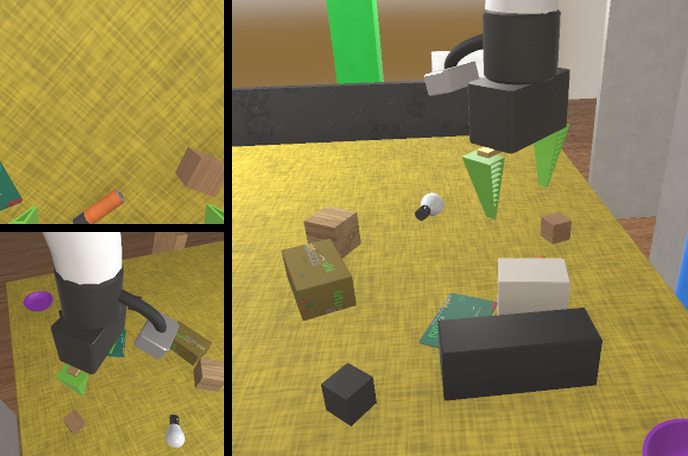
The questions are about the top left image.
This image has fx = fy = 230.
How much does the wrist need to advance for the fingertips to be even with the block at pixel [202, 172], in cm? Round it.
5 cm

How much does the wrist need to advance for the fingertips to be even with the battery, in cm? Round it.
6 cm

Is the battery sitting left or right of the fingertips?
left

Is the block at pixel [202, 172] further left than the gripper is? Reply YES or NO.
NO

